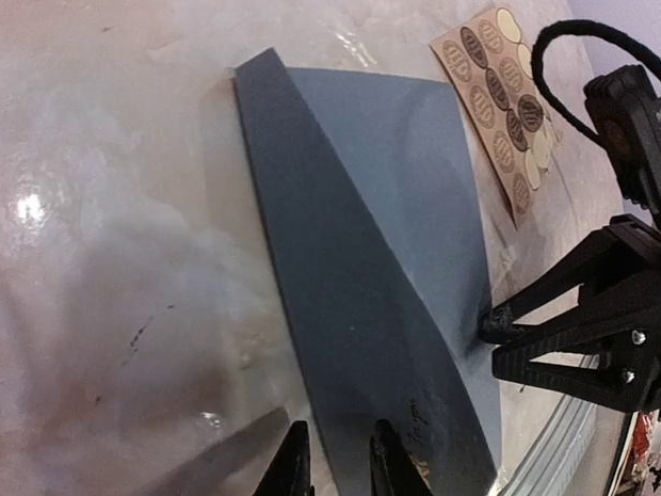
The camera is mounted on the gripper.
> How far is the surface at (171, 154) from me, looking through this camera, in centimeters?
9.0 cm
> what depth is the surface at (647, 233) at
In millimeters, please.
137 mm
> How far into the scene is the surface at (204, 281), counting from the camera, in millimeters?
95 mm
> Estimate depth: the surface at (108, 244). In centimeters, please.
8.0 cm
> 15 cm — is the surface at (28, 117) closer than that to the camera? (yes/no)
yes
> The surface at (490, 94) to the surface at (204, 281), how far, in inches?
7.2 in
